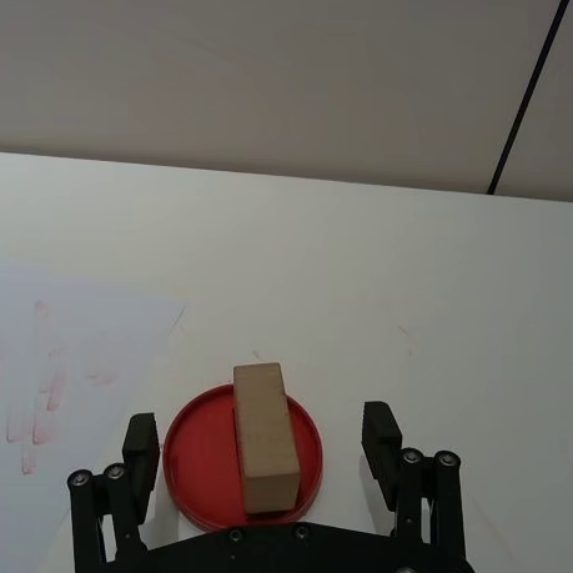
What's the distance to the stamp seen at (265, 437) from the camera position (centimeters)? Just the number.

17.6

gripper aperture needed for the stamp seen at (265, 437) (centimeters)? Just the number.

2.0

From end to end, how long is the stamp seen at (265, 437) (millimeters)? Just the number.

56

